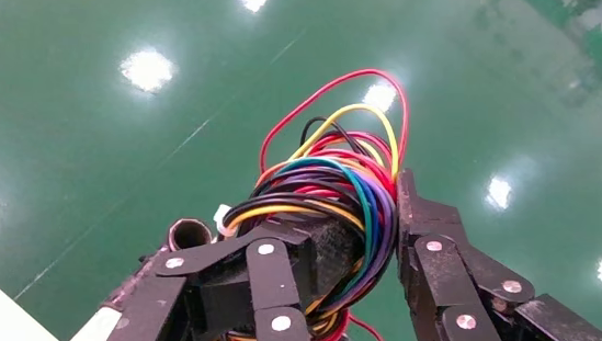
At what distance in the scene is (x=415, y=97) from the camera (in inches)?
86.14

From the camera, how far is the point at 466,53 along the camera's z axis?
259.3cm

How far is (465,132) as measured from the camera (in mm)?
2219

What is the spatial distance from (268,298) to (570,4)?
4475 millimetres

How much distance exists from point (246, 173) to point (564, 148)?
193.2 cm

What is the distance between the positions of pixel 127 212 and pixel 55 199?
171 mm

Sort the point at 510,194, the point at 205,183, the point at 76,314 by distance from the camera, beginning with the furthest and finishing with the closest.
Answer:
1. the point at 510,194
2. the point at 205,183
3. the point at 76,314

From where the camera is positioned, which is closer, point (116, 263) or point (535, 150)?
point (116, 263)

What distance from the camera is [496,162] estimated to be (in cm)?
219.8

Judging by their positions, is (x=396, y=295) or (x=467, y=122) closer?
(x=396, y=295)

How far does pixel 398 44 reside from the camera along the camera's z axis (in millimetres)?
2326

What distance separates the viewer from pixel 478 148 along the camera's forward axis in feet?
7.229

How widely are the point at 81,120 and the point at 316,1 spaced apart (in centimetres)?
119.7

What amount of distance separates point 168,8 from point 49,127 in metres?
0.652

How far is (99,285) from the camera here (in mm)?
1194

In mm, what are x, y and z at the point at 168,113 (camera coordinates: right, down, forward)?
(-407, -177, 1541)

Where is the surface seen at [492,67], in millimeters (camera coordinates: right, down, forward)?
(1104, -594, 2654)

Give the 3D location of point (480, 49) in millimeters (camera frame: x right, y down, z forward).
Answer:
(1043, -700, 2684)

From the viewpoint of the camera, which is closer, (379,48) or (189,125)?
(189,125)

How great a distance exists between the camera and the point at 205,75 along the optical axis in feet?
5.511

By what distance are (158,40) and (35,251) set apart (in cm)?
81.5

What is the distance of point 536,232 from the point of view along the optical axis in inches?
81.30

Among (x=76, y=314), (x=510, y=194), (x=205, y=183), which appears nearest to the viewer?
(x=76, y=314)
